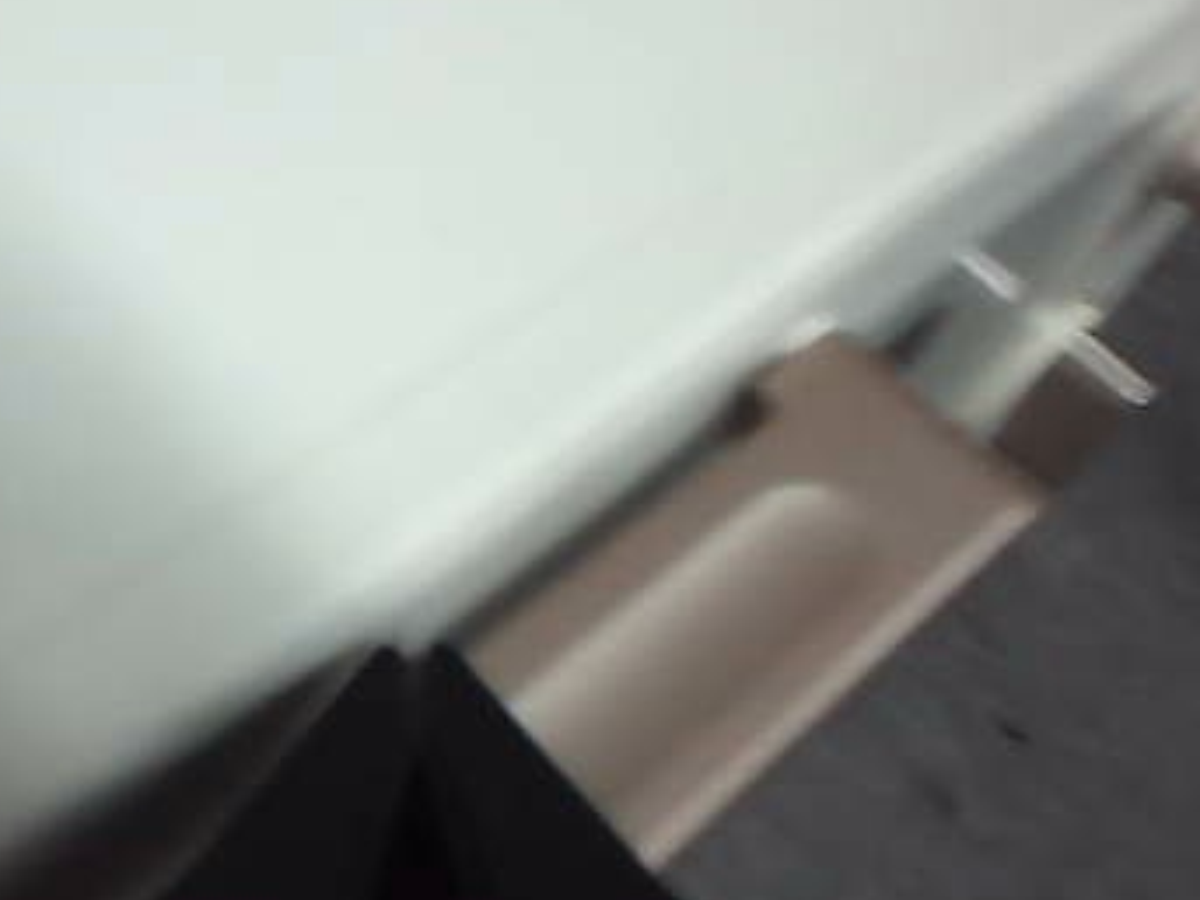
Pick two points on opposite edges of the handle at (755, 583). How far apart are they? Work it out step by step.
Actual size ≈ 2.3 cm
Endpoints: (668, 488), (850, 687)
Apparent size = √((850 − 668)² + (687 − 488)²) = 270 px
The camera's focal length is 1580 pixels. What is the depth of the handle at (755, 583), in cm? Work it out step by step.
Depth = focal length × actual size / apparent size = 1580 × 2.3 / 270 = 13.5 cm
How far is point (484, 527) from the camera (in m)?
0.126
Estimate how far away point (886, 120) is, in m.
0.154
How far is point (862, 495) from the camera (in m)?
0.144
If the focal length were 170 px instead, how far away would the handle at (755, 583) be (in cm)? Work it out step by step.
Depth = focal length × actual size / apparent size = 170 × 2.3 / 270 = 1.4 cm
